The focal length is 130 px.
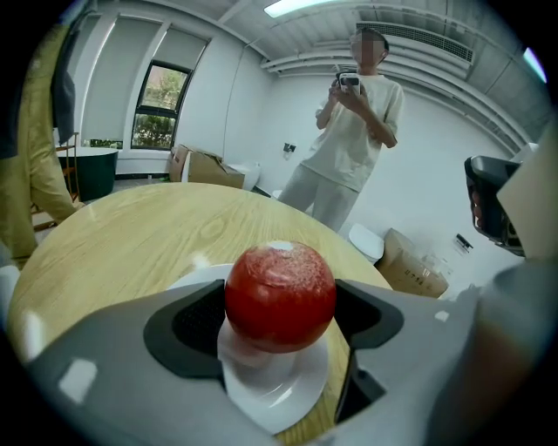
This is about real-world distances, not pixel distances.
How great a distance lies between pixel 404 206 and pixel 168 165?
3474mm

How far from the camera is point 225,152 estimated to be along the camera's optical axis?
2327 mm

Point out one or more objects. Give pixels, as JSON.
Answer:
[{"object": "red apple", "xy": [279, 295]}, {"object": "small white plate", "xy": [272, 396]}]

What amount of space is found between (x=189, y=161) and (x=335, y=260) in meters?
1.46

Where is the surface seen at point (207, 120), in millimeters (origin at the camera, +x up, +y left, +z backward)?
(1726, 1294, -1793)

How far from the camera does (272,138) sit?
226.4 centimetres

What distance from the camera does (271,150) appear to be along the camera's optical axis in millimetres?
2319

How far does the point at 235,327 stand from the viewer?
0.09m

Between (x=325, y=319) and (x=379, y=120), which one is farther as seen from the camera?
(x=379, y=120)

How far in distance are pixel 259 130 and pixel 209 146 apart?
3.489ft

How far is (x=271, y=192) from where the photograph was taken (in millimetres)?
2474

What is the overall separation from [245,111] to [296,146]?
1.29 metres

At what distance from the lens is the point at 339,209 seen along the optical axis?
2.068 ft

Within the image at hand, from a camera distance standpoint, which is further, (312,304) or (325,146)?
(325,146)

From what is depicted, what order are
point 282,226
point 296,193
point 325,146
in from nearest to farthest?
1. point 282,226
2. point 325,146
3. point 296,193

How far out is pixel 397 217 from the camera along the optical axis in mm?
1355

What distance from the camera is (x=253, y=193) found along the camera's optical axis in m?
0.37

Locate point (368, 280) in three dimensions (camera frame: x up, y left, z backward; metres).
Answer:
(-0.116, -0.166, -0.211)
